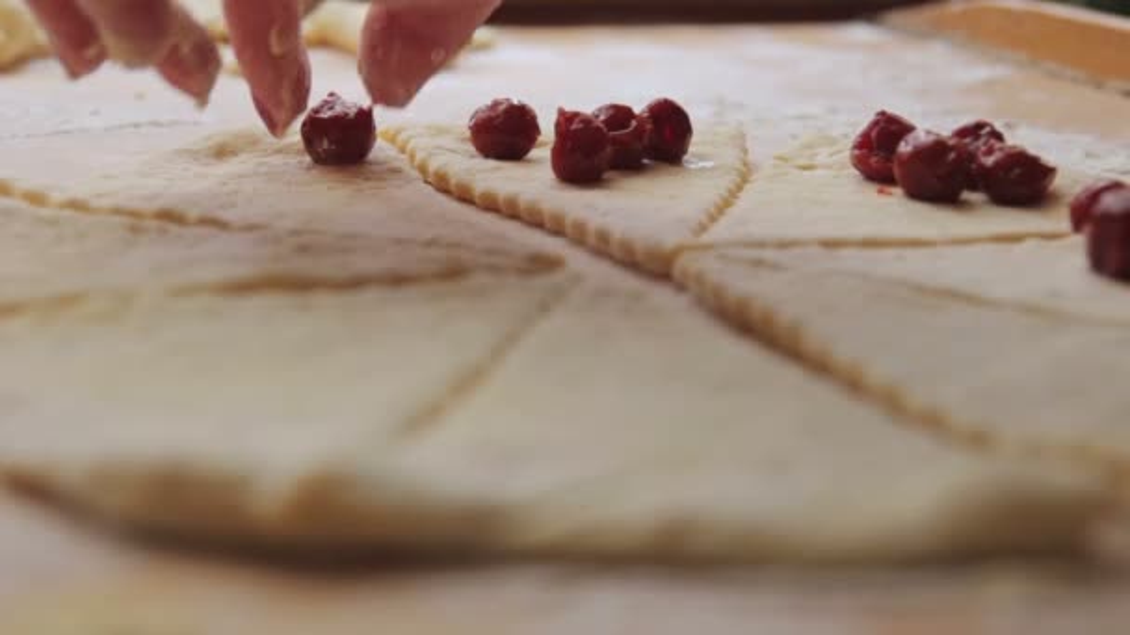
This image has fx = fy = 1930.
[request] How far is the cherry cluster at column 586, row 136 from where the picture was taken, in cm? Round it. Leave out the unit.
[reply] 46
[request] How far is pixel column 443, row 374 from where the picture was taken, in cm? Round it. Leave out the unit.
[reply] 36
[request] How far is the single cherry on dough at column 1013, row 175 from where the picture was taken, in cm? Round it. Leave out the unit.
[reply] 46
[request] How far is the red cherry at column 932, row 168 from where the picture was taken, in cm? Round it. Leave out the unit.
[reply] 46
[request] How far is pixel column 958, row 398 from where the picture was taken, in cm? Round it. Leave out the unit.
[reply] 35
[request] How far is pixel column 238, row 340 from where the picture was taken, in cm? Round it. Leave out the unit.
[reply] 37
